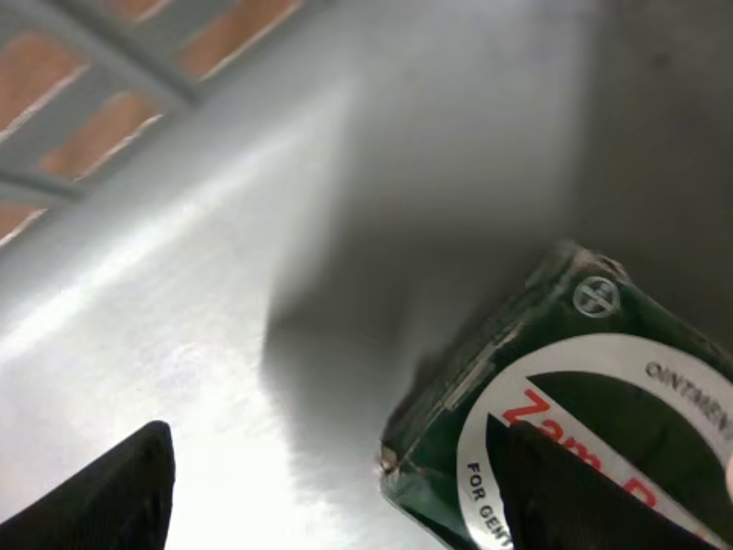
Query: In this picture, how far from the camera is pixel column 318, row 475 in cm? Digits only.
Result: 12.5
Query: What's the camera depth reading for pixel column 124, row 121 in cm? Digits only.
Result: 10.5
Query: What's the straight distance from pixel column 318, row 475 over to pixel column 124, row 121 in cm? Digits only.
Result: 9.6
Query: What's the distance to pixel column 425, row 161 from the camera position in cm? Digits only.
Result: 11.9
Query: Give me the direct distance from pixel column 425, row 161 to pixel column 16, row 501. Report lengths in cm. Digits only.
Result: 14.7
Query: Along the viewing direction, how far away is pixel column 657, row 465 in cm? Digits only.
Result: 9.1
